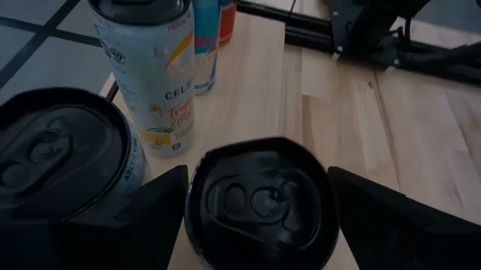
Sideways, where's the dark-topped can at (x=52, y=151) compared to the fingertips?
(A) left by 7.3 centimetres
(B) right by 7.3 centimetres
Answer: A
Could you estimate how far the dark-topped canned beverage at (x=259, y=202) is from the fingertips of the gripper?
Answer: 1.7 centimetres
